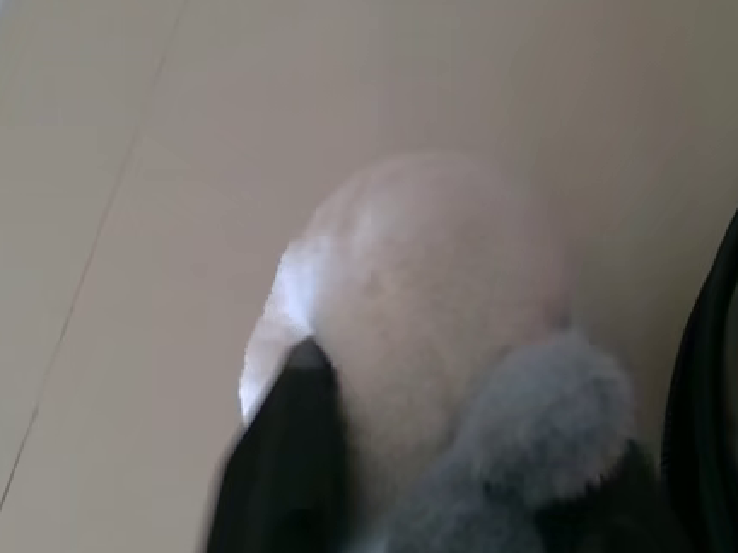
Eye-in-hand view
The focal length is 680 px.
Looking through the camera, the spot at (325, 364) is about 4.5 inches away.
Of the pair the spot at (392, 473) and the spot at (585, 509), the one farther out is the spot at (392, 473).
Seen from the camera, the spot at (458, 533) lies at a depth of 3.7 inches.
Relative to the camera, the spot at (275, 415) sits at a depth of 3.8 inches.
